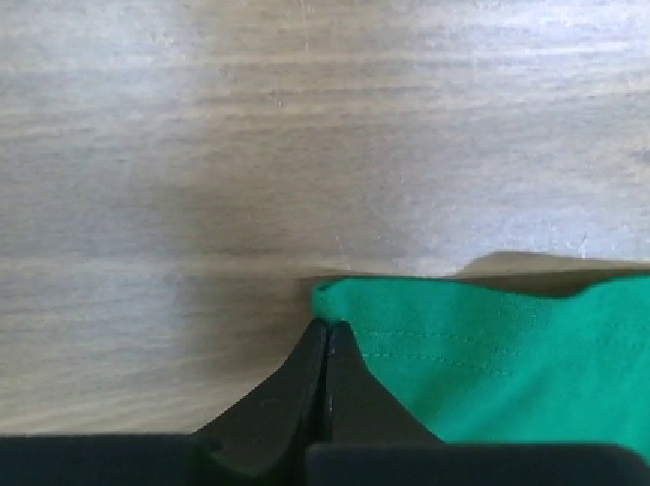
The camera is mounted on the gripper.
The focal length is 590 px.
estimated 3D distance, pixel x=409, y=132 to pixel x=317, y=270:
4 cm
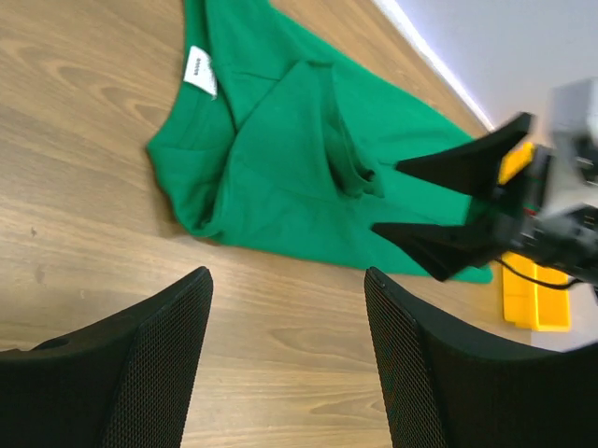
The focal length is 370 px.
estimated 3D distance, pixel x=426, y=34 to pixel x=23, y=221:
62 cm
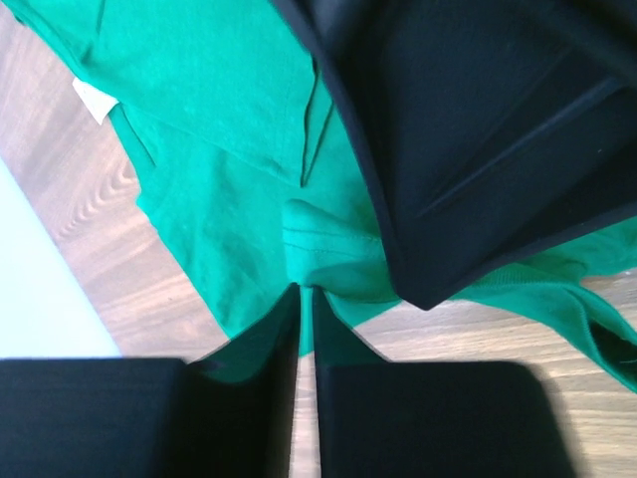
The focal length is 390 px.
estimated 3D distance, pixel x=424, y=189 to pixel x=209, y=32:
18 cm
